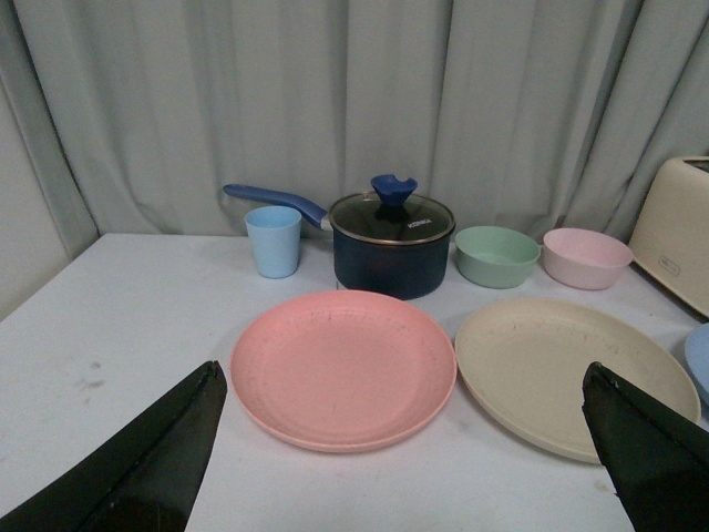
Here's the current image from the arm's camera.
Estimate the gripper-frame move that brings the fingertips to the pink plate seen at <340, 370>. Left by 2.2 cm, then down by 25.0 cm, then forward by 27.1 cm
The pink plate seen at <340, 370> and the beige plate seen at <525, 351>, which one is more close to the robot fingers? The pink plate
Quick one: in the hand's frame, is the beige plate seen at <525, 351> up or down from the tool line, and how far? Down by 25.2 cm
